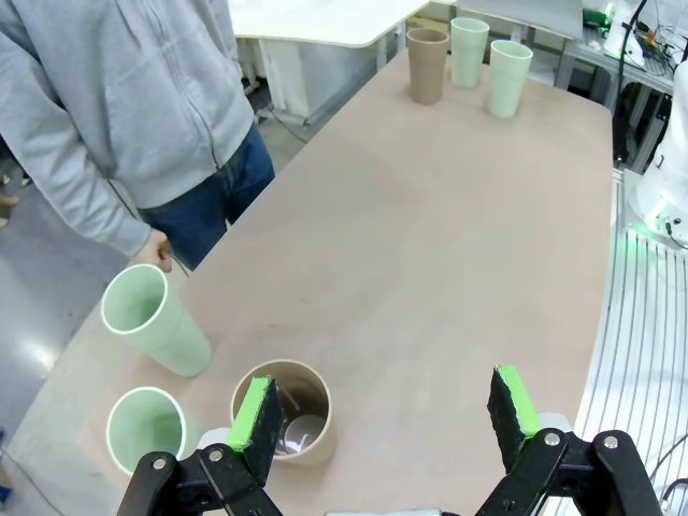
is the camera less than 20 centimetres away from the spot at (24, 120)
No.

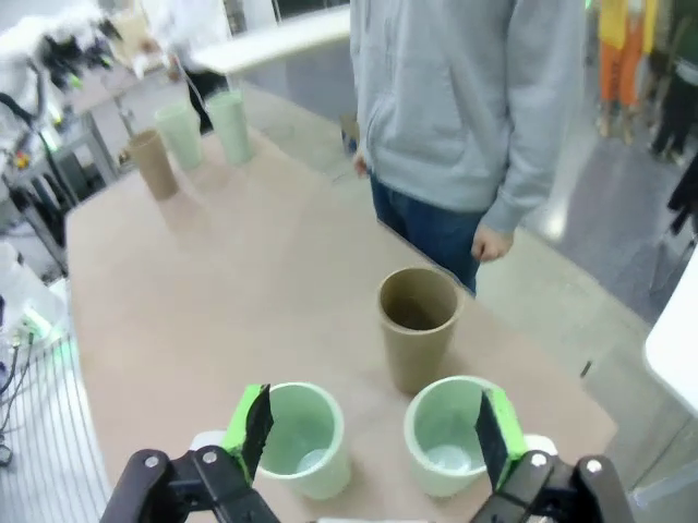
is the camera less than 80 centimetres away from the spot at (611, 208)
No.

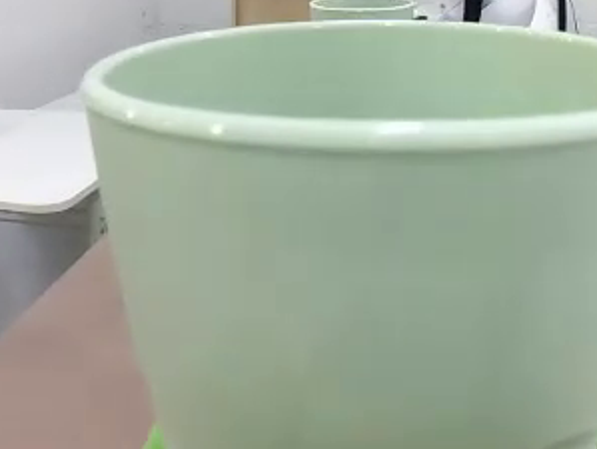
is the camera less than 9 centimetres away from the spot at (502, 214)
Yes.

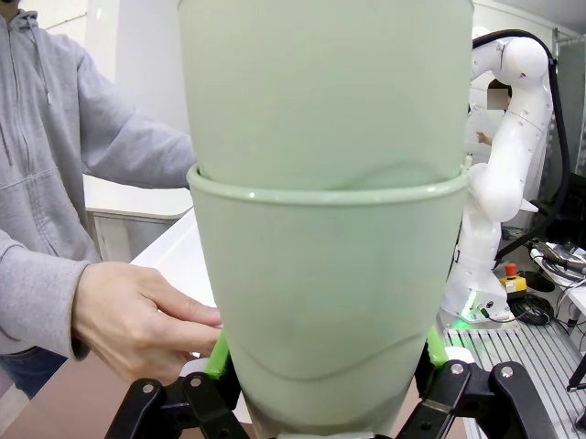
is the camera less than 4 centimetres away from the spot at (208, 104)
No.

